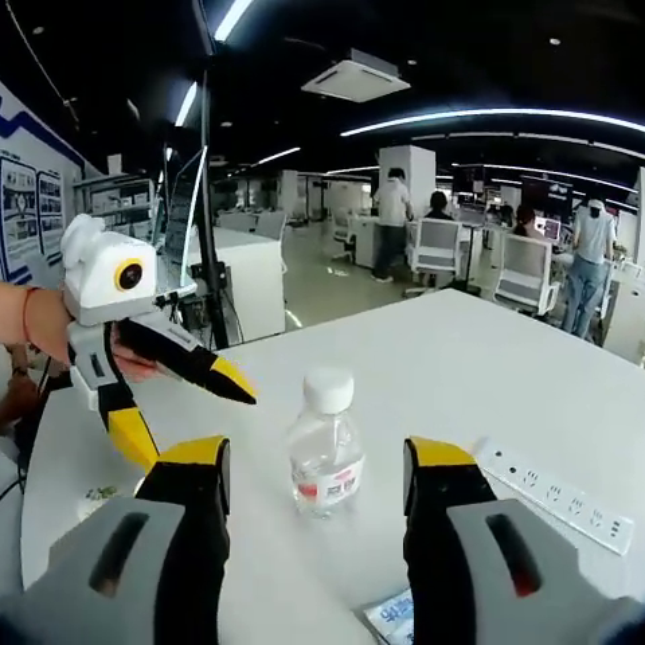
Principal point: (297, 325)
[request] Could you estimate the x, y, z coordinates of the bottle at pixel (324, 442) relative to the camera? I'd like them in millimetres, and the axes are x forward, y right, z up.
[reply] (175, 9, -86)
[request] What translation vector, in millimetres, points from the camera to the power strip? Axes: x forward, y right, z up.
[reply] (262, 249, -188)
